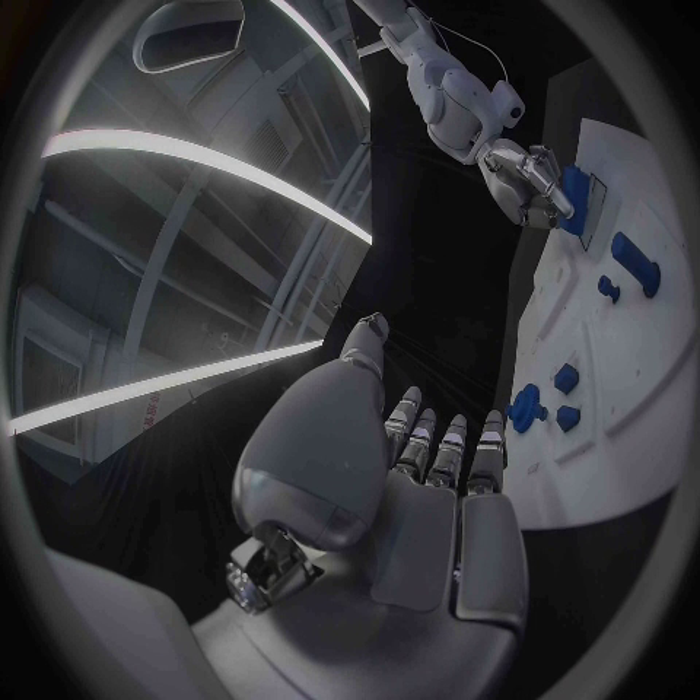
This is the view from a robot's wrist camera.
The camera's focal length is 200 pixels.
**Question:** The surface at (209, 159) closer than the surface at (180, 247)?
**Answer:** yes

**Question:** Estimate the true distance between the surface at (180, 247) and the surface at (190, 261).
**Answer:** 0.18 metres

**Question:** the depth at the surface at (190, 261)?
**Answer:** 1.61 metres

